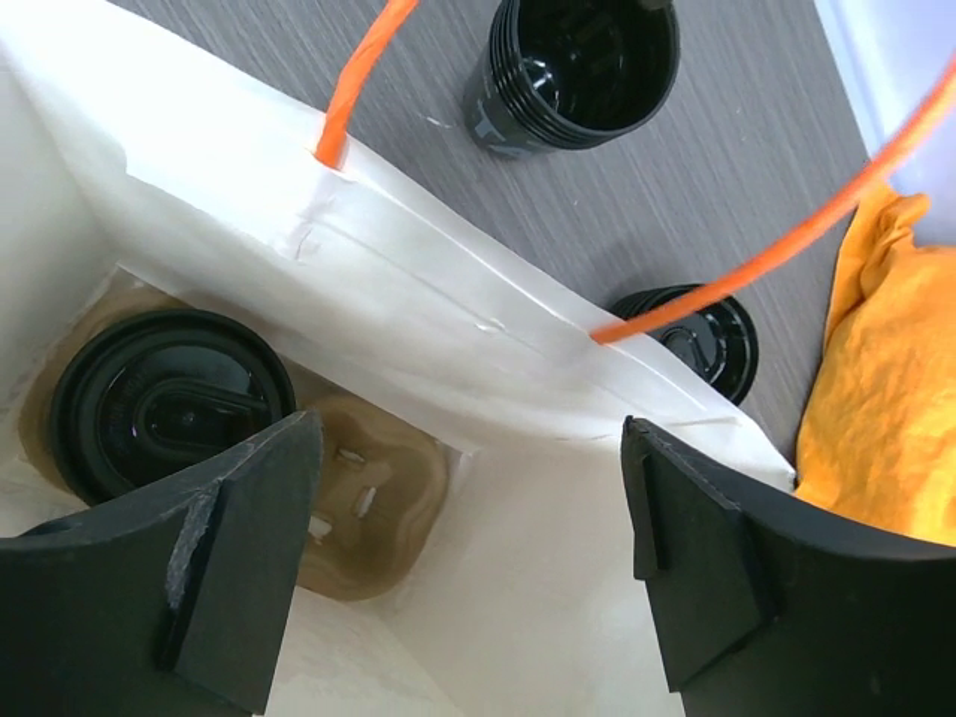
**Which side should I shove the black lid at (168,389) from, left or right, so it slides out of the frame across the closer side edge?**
right

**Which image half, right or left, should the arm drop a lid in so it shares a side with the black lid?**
left

